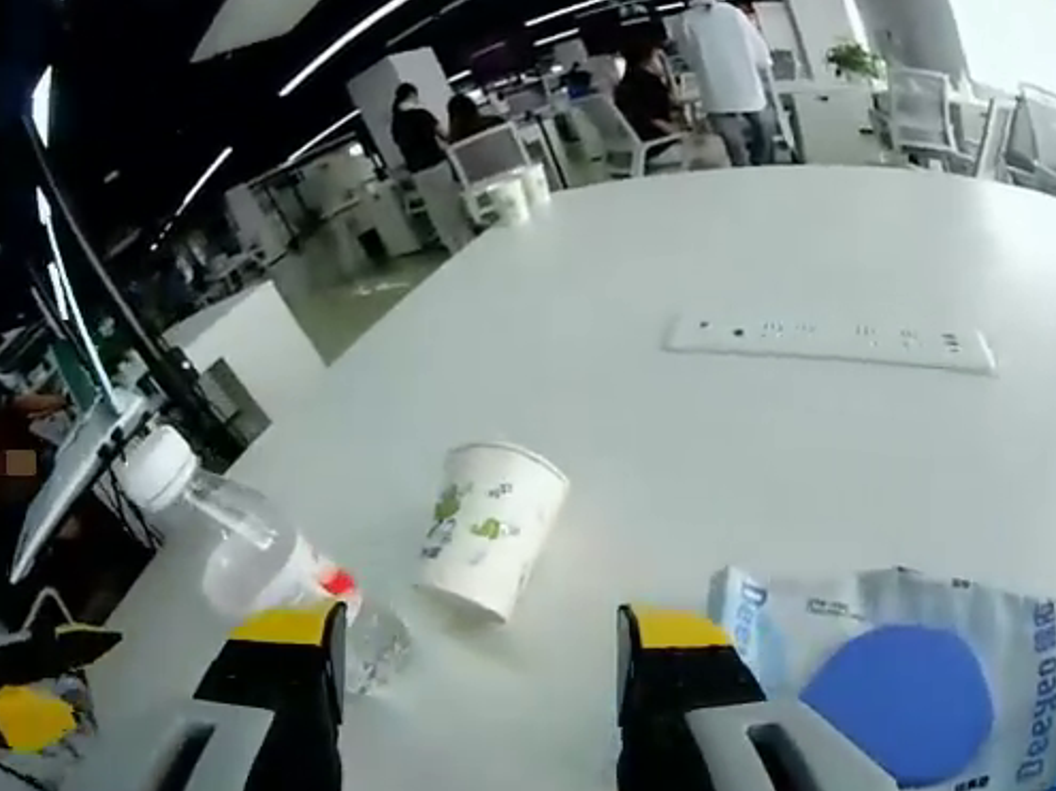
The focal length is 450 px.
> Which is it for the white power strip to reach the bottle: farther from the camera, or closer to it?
Closer
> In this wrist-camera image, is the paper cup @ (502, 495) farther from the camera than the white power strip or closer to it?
Closer
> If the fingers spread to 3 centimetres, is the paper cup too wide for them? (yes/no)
Yes
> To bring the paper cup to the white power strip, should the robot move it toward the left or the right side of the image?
Right
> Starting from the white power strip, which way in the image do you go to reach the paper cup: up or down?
Down
